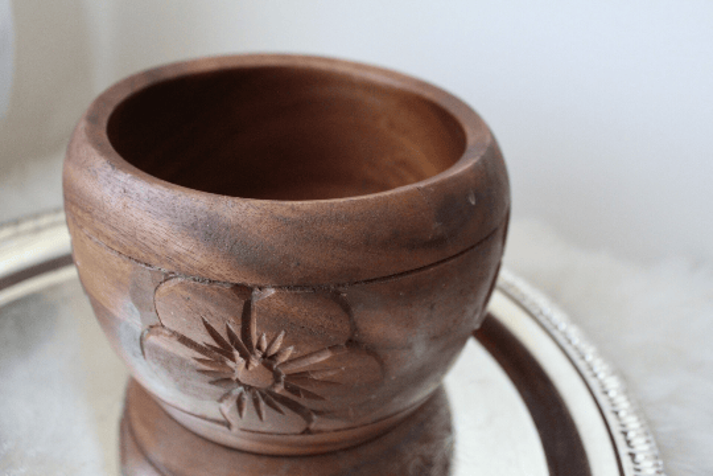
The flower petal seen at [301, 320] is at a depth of 33.3 centimetres.
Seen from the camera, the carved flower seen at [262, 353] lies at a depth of 34.2 centimetres.
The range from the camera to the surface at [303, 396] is 35.5 centimetres.
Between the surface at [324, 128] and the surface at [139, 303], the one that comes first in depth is the surface at [139, 303].
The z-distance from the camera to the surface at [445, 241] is 34.4 centimetres.
